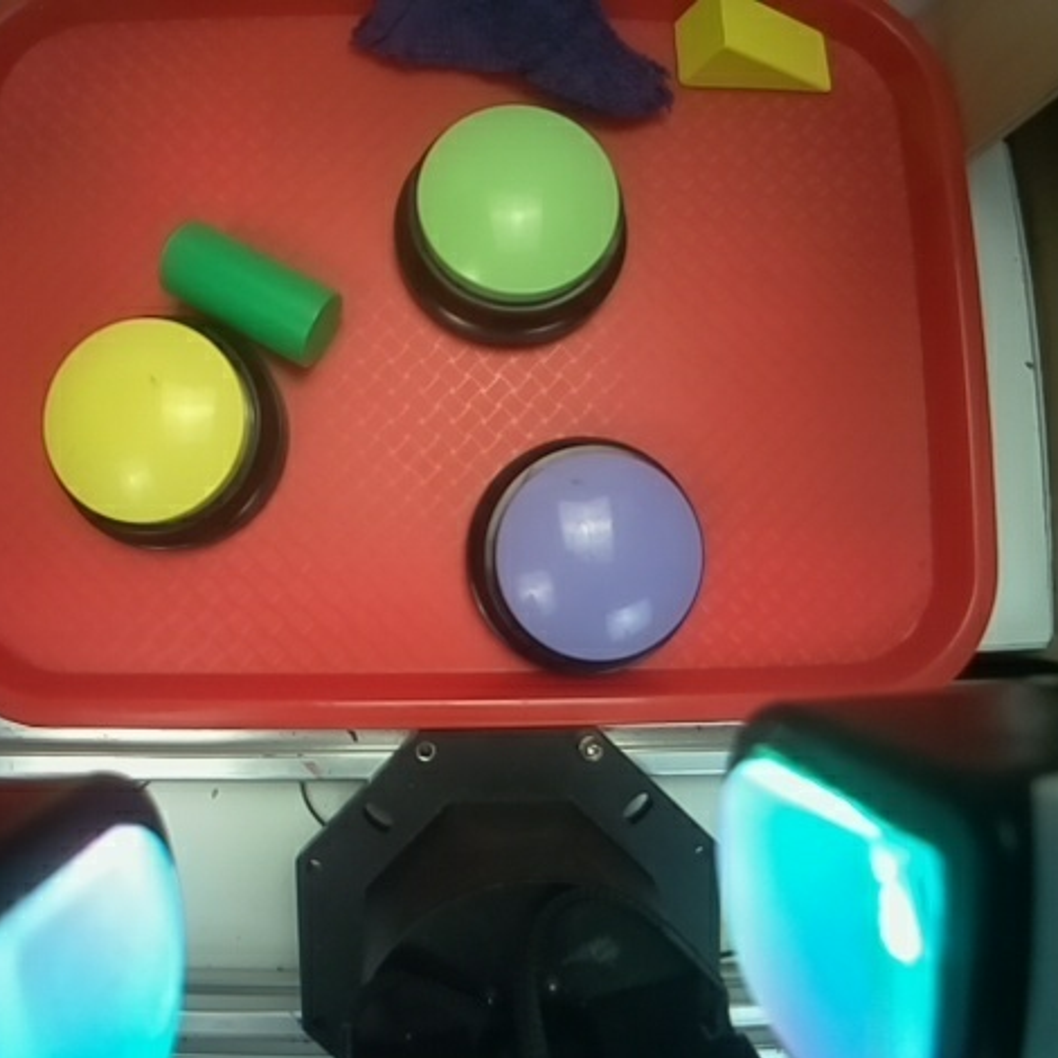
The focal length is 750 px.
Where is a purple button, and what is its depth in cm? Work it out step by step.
Pixel: (593, 554)
Endpoints: (480, 556), (703, 556)
Size in pixels = 703 - 480 = 223 px
True size ≈ 7.6 cm
Distance = focal length * true size / size in pixels = 750 * 7.6 / 223 = 25.6 cm
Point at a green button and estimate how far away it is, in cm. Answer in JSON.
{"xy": [516, 208], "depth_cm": 25.0}
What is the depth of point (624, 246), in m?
0.273
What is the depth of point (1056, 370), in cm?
29.5
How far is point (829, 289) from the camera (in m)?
0.290
